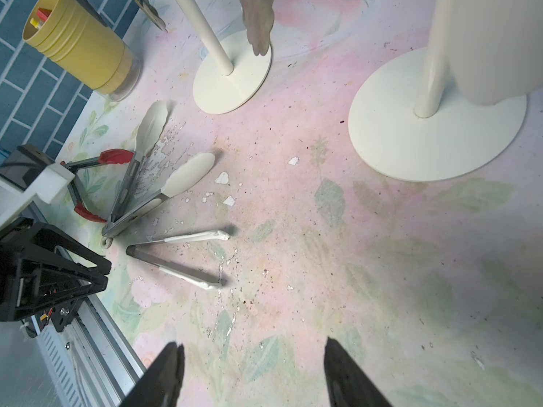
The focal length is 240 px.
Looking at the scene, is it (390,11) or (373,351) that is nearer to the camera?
(373,351)

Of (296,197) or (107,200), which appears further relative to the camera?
(107,200)

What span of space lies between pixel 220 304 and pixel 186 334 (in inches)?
2.31

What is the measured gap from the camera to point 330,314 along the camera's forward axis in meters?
0.24

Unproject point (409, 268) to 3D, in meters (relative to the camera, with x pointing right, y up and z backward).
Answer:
(0.121, -0.054, -0.232)

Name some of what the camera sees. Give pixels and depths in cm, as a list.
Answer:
- floral worktop [383, 268]: 23.9 cm
- yellow cup [80, 48]: 39.5 cm

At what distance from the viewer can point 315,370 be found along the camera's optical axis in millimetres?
232

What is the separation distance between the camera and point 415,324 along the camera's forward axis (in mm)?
219

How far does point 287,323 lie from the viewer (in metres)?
0.25

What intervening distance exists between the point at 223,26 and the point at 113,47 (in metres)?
0.21

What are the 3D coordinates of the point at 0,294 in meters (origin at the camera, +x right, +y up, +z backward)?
(-0.237, -0.074, -0.187)

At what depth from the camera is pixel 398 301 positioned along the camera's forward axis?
228 millimetres

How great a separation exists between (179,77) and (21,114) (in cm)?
41.0

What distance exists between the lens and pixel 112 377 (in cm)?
30.8

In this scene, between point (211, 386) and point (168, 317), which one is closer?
point (211, 386)

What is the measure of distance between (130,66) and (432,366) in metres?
0.61

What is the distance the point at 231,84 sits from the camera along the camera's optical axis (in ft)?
1.24

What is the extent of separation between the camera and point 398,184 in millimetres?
257
